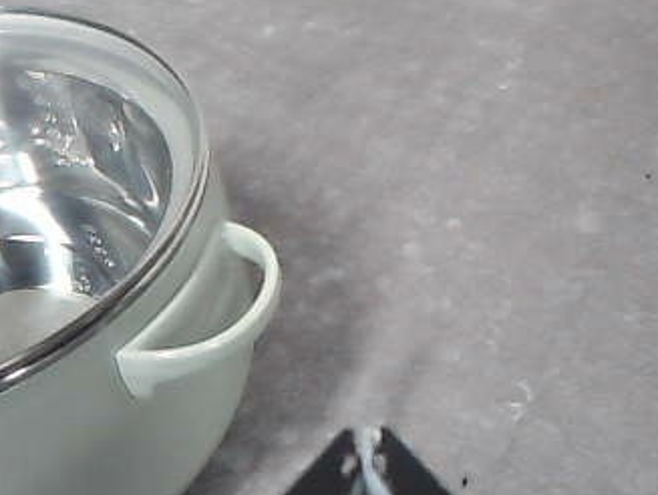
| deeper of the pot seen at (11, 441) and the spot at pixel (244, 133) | spot at pixel (244, 133) |
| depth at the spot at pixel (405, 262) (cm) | 49.1 |
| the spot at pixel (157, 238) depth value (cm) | 32.2 |
